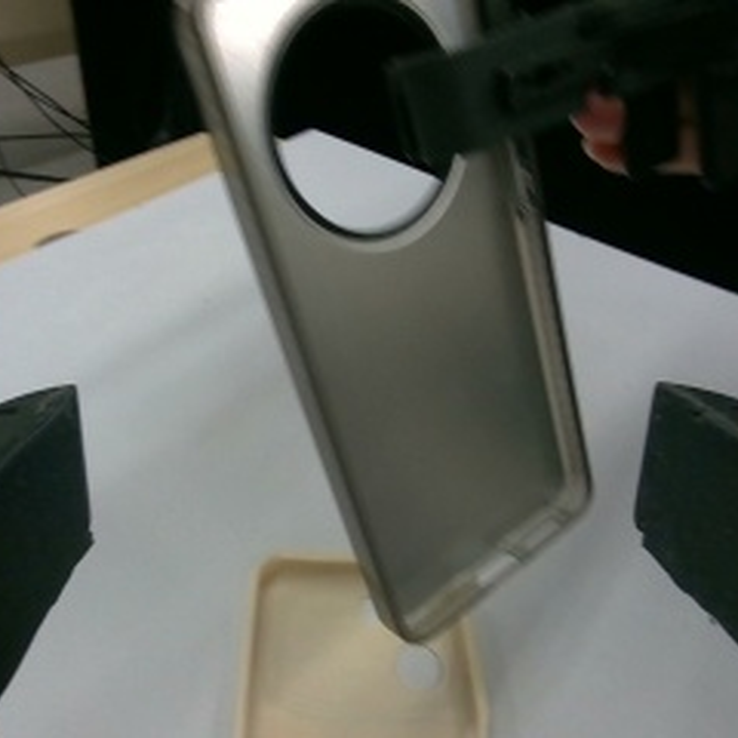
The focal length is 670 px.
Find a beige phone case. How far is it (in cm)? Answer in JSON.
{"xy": [349, 659], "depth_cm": 23.6}
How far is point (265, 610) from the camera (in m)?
0.247
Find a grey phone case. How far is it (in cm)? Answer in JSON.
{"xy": [428, 382], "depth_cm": 17.2}
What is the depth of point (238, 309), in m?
0.391
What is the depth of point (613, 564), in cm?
27.7
